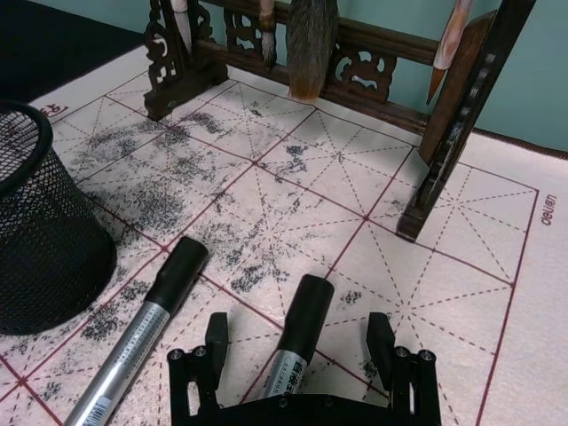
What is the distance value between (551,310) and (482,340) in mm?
50

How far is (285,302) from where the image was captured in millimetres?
211

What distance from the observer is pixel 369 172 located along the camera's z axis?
28.4cm

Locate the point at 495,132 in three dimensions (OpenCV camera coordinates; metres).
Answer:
(0.199, -0.075, 0.323)

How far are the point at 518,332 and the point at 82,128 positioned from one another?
0.379 metres

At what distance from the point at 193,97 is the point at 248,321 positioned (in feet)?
0.823

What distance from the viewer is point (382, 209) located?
258 millimetres

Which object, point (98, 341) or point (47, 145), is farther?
point (98, 341)

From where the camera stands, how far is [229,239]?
0.793ft

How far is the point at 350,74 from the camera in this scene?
9.57 inches

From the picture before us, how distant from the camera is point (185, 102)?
0.353 m

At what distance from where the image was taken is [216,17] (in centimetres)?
38.5

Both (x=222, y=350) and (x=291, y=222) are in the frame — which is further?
(x=291, y=222)

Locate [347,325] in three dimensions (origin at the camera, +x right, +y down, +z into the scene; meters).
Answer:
(0.038, 0.065, 0.201)

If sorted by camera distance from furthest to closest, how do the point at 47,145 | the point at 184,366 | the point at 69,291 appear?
the point at 69,291, the point at 47,145, the point at 184,366

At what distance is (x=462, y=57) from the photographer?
188 millimetres

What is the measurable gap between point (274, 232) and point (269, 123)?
0.130m
